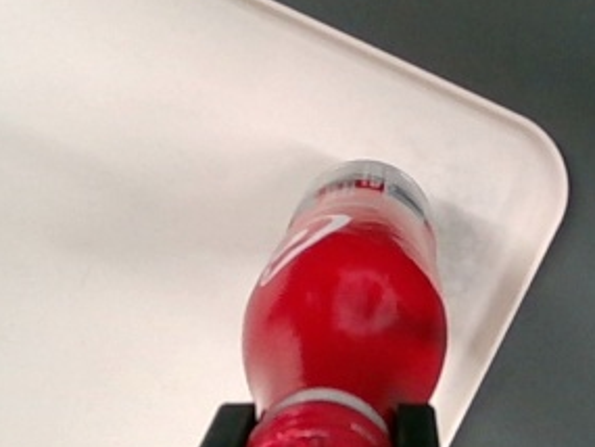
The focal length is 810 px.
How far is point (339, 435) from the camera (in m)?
0.127
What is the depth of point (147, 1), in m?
0.367
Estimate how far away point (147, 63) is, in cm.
36.8
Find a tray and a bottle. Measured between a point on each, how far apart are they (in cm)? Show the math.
Tray: at (5, 151), depth ≈ 37.3 cm
Bottle: at (343, 318), depth ≈ 17.0 cm
Gap across the image ≈ 16.8 cm
Depth gap = 37.3 - 17.0 = 20.3 cm
Straight-line distance = √(gap across the image² + depth gap²) = √(16.8² + 20.3²) = 26.4 cm
